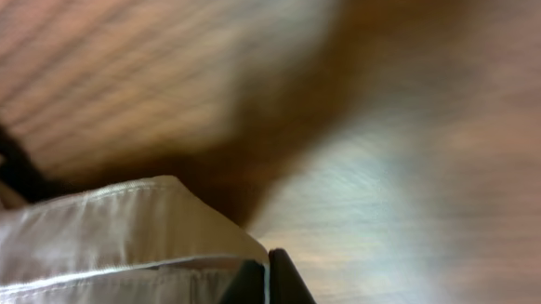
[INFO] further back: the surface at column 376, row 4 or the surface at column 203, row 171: The surface at column 203, row 171.
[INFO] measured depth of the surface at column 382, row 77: 0.087 m.
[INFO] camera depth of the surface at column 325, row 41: 0.085 m.
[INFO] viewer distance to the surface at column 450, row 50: 0.080 m.
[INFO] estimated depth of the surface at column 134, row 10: 0.090 m.
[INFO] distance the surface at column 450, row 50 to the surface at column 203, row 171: 0.090 m.
